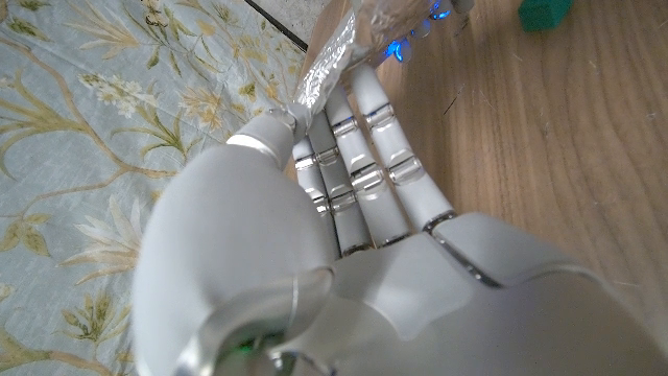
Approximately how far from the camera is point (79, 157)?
0.357 m

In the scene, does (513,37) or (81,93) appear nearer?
(513,37)

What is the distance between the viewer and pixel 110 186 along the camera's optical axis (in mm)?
374

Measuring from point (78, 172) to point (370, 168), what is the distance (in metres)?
0.468

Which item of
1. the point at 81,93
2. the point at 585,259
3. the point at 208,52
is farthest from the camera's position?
the point at 208,52

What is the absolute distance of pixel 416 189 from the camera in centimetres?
9.5

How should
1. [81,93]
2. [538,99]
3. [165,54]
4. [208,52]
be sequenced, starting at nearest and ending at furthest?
[538,99] < [81,93] < [165,54] < [208,52]

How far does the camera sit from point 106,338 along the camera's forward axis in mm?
336

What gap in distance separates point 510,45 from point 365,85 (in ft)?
0.766

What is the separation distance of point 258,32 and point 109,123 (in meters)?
0.465

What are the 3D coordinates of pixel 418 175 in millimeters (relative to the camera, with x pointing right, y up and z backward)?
(37, 7, -97)

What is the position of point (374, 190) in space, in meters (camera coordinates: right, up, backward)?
(0.020, 0.001, -0.103)

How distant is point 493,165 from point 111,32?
661 millimetres

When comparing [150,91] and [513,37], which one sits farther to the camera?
[150,91]

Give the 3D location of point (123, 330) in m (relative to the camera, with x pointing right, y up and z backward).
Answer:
(-0.311, -0.190, -0.351)

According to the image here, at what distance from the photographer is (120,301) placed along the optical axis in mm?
353

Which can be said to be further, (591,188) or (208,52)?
(208,52)

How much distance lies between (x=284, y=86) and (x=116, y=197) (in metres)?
0.490

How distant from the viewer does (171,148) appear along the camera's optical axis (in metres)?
0.455

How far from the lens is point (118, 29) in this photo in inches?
17.78

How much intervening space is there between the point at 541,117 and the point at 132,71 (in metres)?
0.630

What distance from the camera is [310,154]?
121mm

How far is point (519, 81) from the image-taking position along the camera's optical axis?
222 millimetres
